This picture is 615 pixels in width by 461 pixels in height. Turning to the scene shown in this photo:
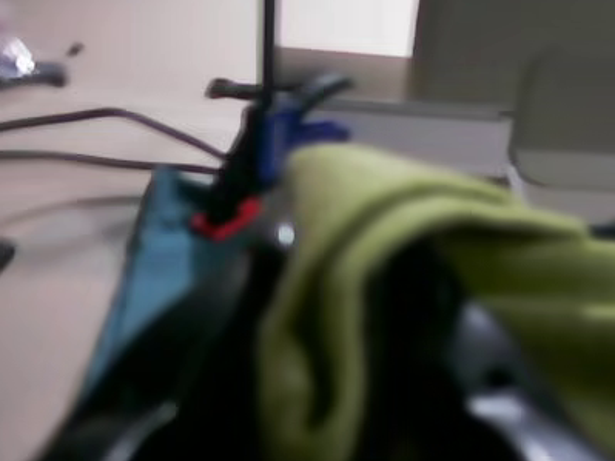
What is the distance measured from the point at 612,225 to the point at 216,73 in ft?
1.37

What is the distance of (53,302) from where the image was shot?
57.8 cm

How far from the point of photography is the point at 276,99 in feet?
2.23

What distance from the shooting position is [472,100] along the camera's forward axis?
28.58 inches

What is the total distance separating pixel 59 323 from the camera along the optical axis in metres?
0.56

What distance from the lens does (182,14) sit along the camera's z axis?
3.266 feet

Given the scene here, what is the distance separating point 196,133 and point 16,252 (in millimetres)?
210

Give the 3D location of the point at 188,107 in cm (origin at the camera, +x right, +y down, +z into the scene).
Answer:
(-11.0, -11.3, 81.3)

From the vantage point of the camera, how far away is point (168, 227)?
65.2 centimetres

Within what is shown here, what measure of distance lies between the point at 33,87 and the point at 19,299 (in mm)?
330

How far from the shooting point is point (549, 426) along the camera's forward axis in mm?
75

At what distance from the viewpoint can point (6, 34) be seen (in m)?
0.87

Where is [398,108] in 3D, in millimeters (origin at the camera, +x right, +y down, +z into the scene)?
(79, -102, 737)

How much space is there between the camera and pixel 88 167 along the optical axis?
725 mm

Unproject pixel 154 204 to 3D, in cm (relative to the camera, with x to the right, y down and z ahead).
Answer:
(-12.0, -1.9, 68.1)
